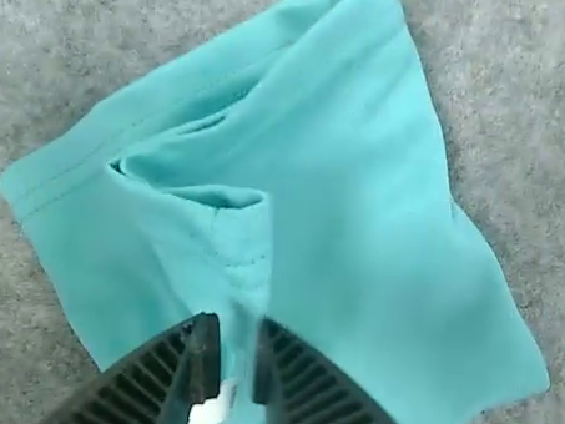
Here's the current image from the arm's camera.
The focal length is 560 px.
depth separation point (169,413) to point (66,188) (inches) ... 3.0
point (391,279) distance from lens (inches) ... 7.8
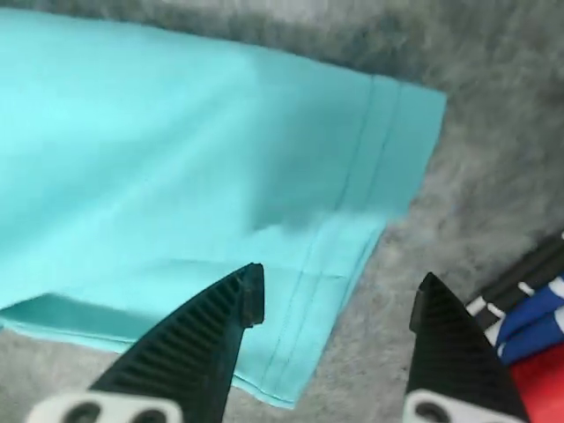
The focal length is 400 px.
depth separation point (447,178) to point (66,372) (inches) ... 3.2
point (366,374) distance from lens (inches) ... 7.6
